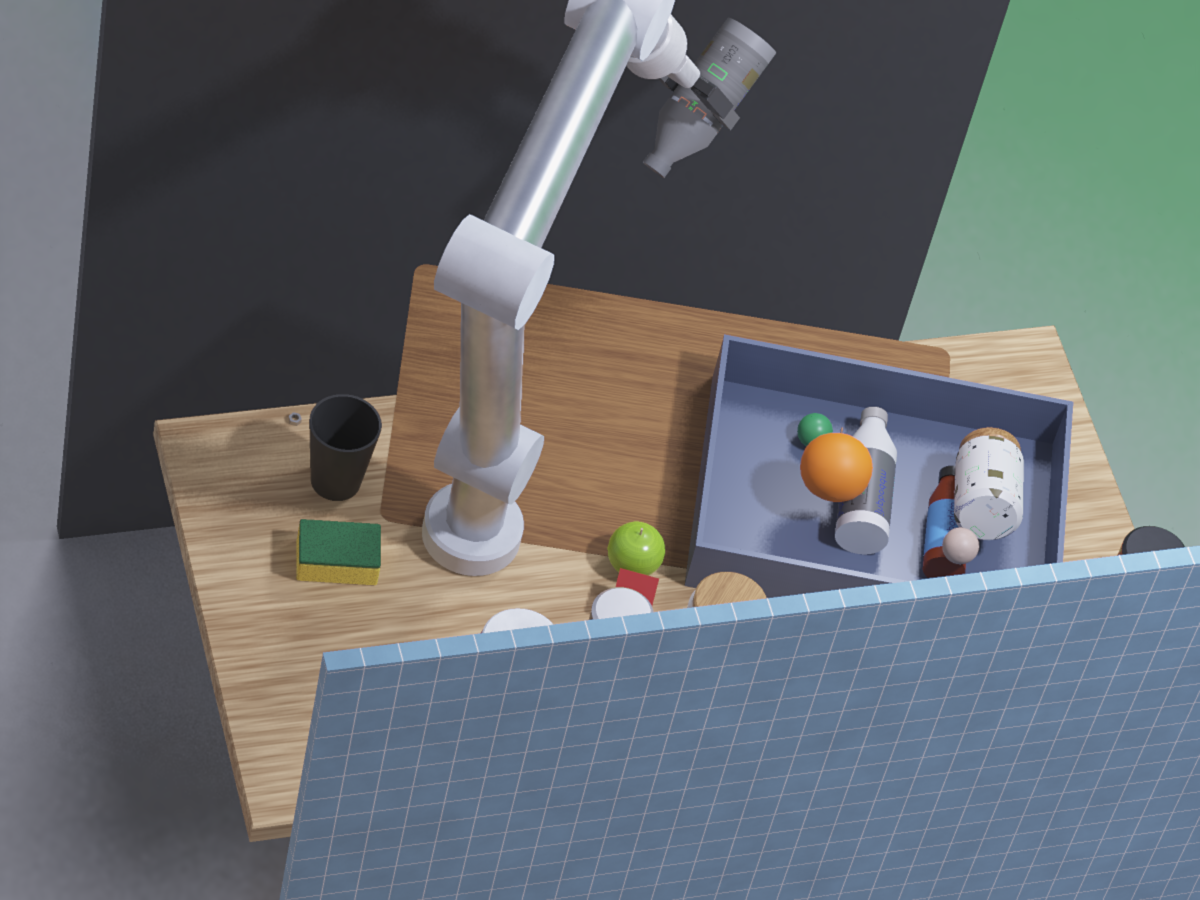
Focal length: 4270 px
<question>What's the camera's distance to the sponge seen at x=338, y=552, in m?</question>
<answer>4.56 m</answer>
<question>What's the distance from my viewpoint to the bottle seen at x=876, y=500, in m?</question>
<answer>4.69 m</answer>
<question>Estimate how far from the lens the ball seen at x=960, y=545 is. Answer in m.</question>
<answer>4.63 m</answer>
